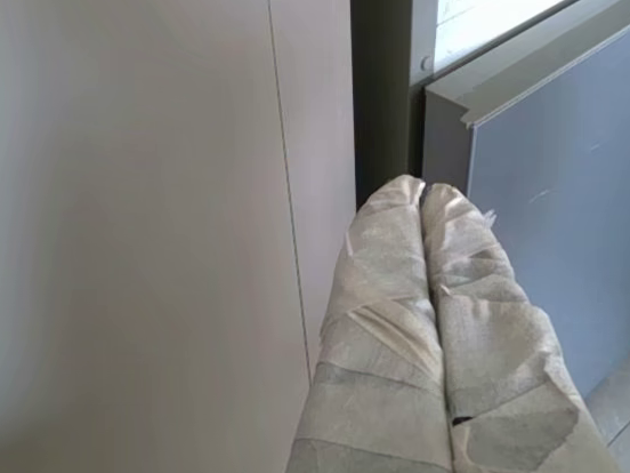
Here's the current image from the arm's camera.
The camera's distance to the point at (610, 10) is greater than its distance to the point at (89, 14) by 0.249m.
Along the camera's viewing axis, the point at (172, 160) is 0.457m out.
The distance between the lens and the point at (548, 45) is 0.585m.
